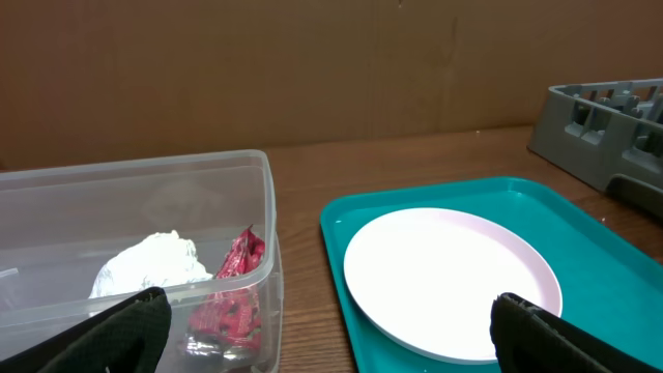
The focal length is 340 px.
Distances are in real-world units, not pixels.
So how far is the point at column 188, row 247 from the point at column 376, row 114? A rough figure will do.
~41 cm
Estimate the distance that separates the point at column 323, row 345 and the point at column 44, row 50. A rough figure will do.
~57 cm
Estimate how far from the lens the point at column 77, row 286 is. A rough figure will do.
~32 cm
